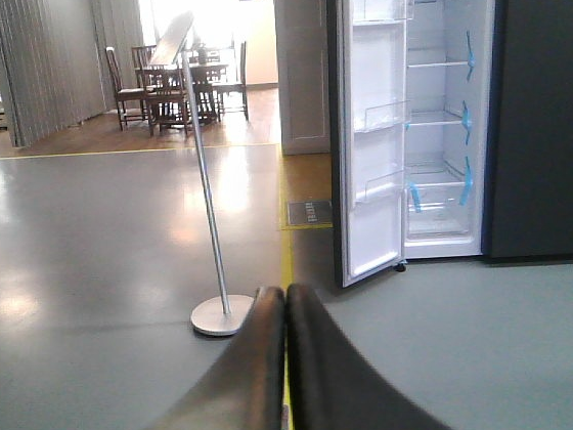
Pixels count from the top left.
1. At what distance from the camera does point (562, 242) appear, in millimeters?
about 2197 millimeters
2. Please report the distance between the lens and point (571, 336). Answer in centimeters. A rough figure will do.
about 171 centimeters
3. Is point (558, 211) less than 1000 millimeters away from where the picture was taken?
no
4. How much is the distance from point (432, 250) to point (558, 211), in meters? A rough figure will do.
about 0.53 meters
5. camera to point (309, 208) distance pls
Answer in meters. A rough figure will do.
about 3.13 meters
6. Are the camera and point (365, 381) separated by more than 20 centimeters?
no
